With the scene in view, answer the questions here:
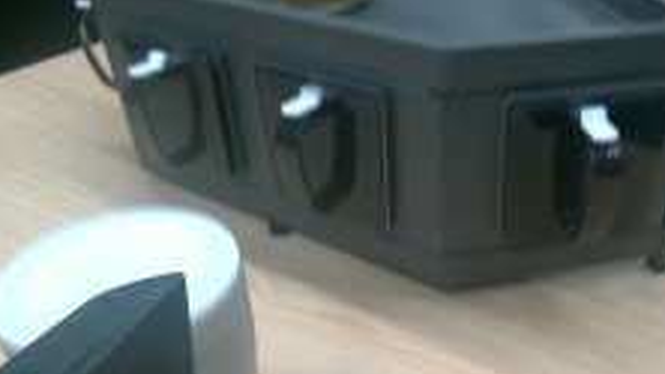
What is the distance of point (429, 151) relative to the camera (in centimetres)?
31.4

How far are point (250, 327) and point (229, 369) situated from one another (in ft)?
0.042

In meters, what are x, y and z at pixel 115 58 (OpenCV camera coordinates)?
(-0.134, -0.080, 0.446)

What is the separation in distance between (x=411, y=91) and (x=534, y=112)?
2.28 inches

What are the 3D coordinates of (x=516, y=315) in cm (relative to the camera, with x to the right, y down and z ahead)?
(10.1, 7.1, 34.4)

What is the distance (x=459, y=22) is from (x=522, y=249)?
0.444ft

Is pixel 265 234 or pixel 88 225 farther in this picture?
pixel 265 234

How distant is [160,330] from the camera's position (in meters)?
0.089

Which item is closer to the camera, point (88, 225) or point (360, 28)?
point (88, 225)

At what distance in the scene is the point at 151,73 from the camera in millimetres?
395

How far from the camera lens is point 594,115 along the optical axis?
0.295 meters

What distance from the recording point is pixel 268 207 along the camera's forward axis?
0.426 metres

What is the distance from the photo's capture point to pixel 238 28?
0.365 m

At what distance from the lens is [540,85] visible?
0.965 ft

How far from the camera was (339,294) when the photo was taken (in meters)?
0.376

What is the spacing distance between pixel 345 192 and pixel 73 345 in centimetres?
28.6

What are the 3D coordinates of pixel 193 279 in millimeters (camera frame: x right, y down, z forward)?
(-33, 23, 164)

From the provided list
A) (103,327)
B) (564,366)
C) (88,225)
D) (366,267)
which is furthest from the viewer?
(366,267)

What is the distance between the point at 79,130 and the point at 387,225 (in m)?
0.355

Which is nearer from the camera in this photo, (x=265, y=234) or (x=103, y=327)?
(x=103, y=327)

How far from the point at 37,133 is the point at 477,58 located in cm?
44.7

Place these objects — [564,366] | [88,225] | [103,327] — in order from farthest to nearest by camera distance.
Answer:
[564,366]
[88,225]
[103,327]

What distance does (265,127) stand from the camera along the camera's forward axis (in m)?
0.382
